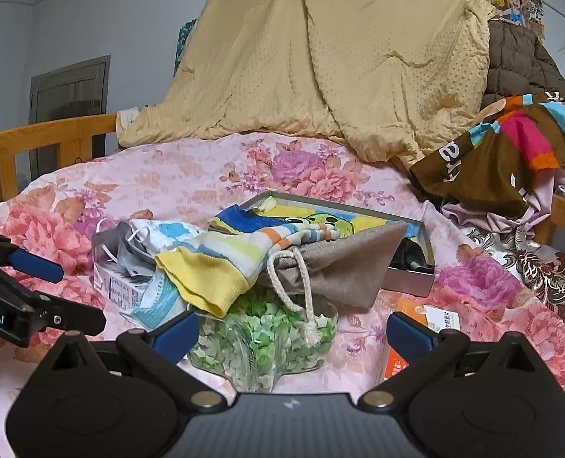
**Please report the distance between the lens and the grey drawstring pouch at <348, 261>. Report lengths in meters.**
about 0.274 meters

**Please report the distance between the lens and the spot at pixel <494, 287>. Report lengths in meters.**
about 0.334 meters

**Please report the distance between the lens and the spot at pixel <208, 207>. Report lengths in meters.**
about 0.557 meters

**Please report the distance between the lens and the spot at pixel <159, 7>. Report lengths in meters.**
about 1.134 meters

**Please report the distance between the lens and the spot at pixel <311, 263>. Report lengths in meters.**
about 0.253 meters

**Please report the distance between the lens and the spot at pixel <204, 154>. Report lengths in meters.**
about 0.742 meters

